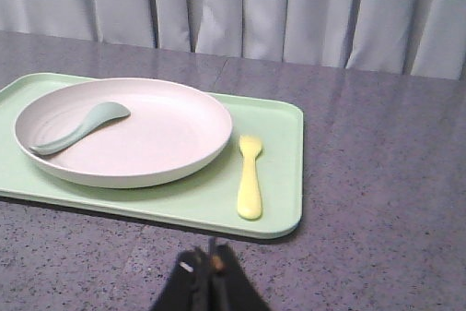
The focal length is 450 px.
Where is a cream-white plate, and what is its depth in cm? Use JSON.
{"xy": [177, 128], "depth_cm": 53.2}
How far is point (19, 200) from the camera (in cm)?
40.7
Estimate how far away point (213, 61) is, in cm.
75.0
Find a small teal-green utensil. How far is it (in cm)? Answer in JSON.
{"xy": [105, 111], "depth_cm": 52.5}
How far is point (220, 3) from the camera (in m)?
0.735
